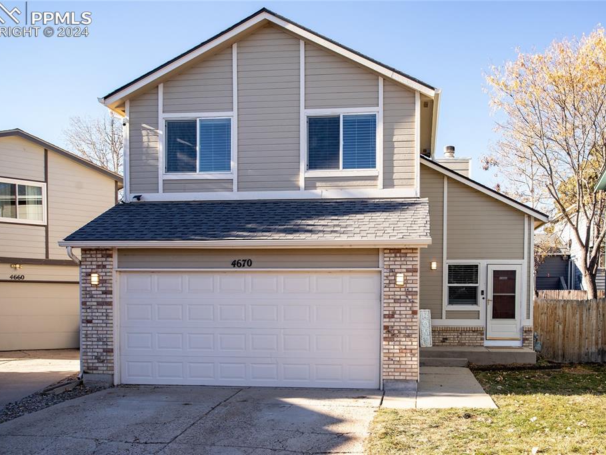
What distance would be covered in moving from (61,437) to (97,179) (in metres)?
11.1

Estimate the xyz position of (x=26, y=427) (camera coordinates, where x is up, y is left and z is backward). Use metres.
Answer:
(-2.82, 3.89, -7.57)

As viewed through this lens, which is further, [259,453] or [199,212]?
[199,212]

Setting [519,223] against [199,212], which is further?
[519,223]

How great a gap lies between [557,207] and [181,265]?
18.5m

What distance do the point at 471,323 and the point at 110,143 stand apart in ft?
84.4

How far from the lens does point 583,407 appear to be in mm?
8107

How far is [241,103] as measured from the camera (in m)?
11.0

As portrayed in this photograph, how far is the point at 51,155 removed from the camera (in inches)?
622

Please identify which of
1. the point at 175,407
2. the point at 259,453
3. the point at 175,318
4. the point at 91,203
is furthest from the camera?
the point at 91,203

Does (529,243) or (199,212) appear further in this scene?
(529,243)

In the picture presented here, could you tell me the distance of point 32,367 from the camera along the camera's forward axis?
12232mm

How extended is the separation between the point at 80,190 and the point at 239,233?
29.1 ft

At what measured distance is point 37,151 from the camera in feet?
50.9

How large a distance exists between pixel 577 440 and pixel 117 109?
1023cm

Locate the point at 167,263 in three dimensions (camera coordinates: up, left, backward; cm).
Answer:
(-68, 253, -1004)

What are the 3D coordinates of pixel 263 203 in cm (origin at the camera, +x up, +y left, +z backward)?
(47, 80, -1075)

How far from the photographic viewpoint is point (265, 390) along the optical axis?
374 inches

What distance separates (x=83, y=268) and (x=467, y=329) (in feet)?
28.2

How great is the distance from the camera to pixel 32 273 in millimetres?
15206

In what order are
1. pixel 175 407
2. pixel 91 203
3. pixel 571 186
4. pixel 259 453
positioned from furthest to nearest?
pixel 571 186 → pixel 91 203 → pixel 175 407 → pixel 259 453

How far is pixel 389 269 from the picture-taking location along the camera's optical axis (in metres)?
9.39

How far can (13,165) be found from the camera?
15039 millimetres
